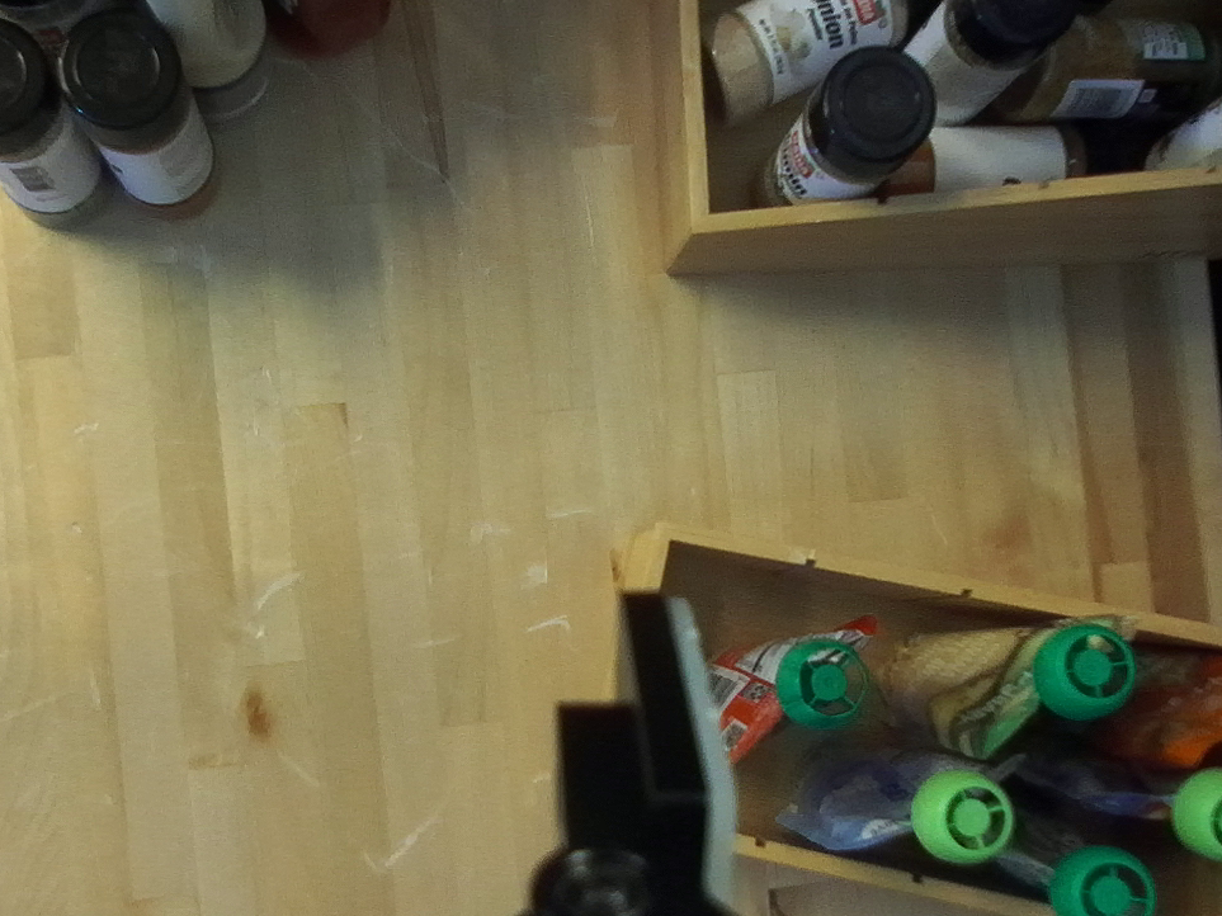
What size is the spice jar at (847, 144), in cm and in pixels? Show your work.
True span ≈ 6.7 cm
Opposite edges: (804, 202), (911, 60)
Span in the image = √((911 - 804)² + (202 - 60)²) = 178 px
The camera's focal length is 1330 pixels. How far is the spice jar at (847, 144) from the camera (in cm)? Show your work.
Depth = focal length × true span / span in the image = 1330 × 6.7 / 178 = 50.1 cm
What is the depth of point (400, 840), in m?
0.59
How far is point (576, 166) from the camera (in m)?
0.61
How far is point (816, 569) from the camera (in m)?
0.56
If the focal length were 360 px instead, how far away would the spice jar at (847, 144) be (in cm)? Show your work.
Depth = focal length × true span / span in the image = 360 × 6.7 / 178 = 13.6 cm
